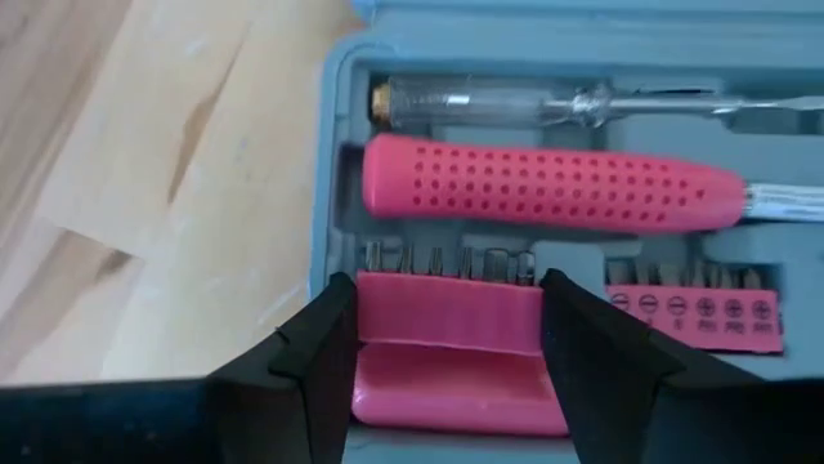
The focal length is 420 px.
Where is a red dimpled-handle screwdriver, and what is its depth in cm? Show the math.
Position in the image: (554, 183)
Edge pixels: (591, 228), (596, 151)
Size in pixels = √((596 − 591)² + (228 − 151)²) = 77 px
Actual size ≈ 2.3 cm
Depth = focal length × actual size ÷ size in pixels = 420 × 2.3 ÷ 77 = 12.5 cm
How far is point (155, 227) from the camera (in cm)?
14.9
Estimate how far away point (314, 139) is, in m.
0.154
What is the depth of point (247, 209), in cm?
15.0
